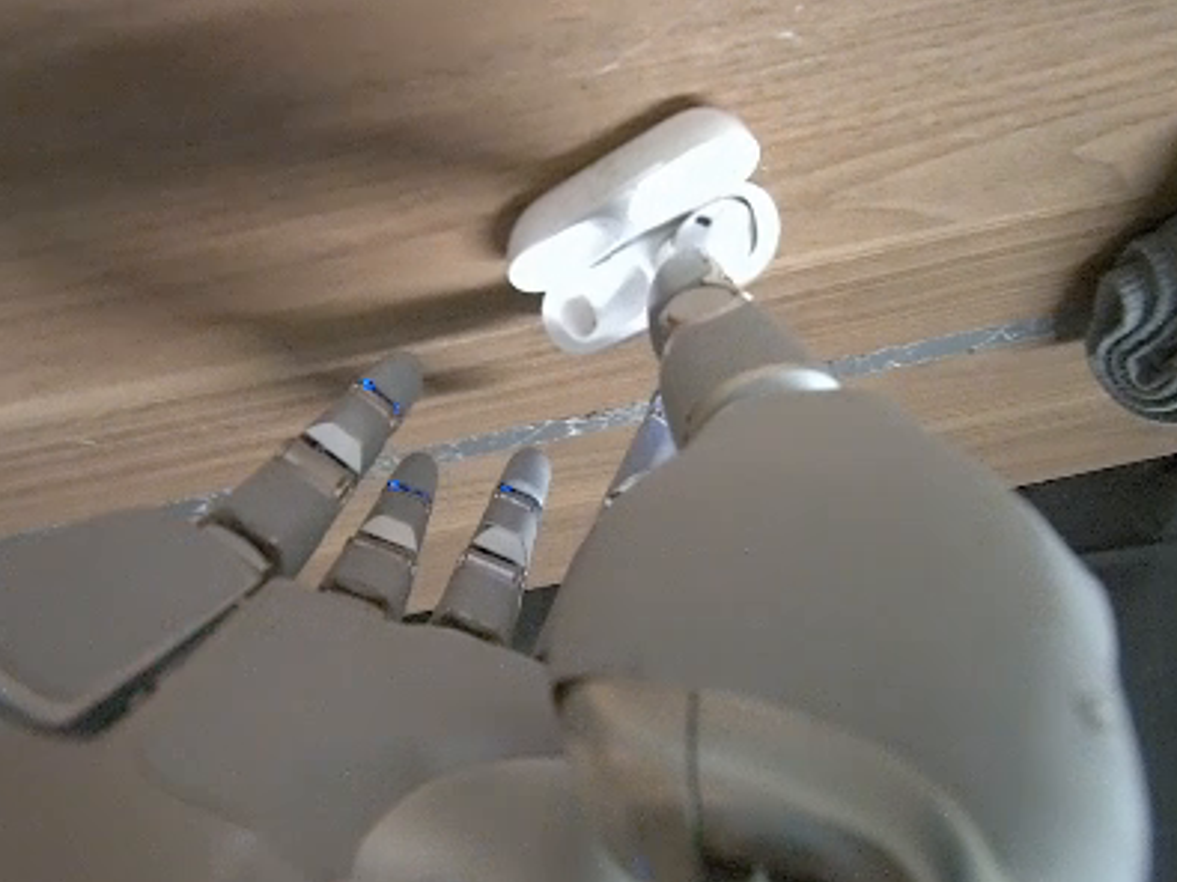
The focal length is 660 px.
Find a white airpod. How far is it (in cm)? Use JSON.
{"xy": [591, 242], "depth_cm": 16.7}
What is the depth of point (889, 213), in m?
0.196
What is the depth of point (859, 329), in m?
0.253
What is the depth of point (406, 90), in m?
0.136
